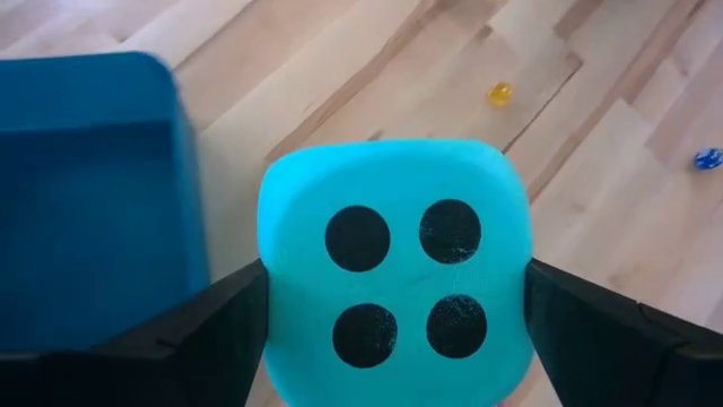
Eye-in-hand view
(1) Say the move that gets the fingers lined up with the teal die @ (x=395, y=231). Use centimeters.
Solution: 0.2 centimeters to the left, 1.6 centimeters up.
